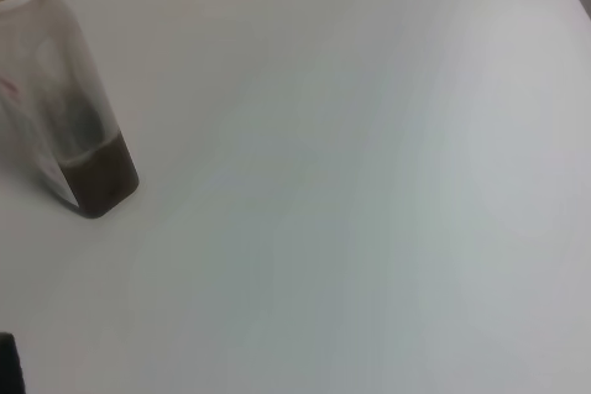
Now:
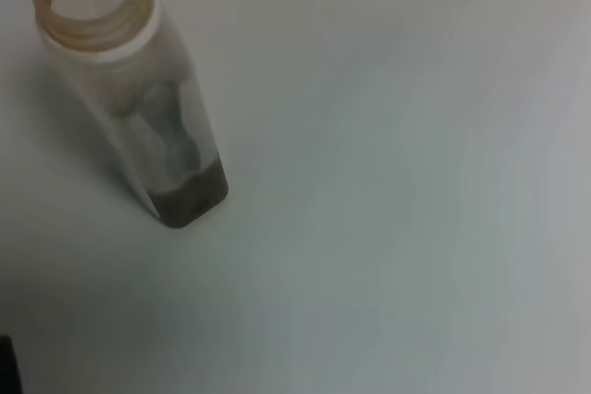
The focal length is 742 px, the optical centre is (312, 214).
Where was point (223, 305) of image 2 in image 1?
[138, 270]
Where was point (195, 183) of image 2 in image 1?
[103, 158]
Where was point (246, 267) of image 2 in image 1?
[157, 239]
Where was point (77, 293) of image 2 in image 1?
[7, 280]
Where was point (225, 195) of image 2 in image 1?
[136, 187]
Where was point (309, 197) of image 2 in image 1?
[209, 180]
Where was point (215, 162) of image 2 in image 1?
[118, 137]
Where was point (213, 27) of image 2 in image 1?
[118, 74]
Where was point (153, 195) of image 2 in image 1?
[66, 169]
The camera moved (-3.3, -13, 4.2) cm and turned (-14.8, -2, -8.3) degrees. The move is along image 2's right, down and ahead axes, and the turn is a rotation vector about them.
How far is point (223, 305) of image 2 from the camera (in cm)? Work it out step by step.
In image 1: (138, 270)
Lens distortion: small
Corrected for the turn = (138, 270) rotated by (14.8, 2, 8.3) degrees = (170, 53)
Shift in y = 53 − 305 = -252 px
Pixels from centre = 53 − 214 = -161 px
Depth = (focal length × move down − pixels from centre × move ahead) / shift = (742 × (-13) − (-161) × 4.2) / (-252) = (-9646 − (-676.2)) / (-252) = -8969.8 / (-252) = 35.6 cm
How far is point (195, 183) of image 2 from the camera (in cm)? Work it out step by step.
In image 1: (103, 158)
Lens distortion: small
Corrected for the turn = (103, 158) rotated by (14.8, 2, 8.3) degrees = (144, -71)
Shift in y = -71 − 183 = -254 px
Pixels from centre = -71 − 214 = -285 px
Depth = (focal length × move down − pixels from centre × move ahead) / shift = (742 × (-13) − (-285) × 4.2) / (-254) = (-9646 − (-1197)) / (-254) = -8449 / (-254) = 33.3 cm
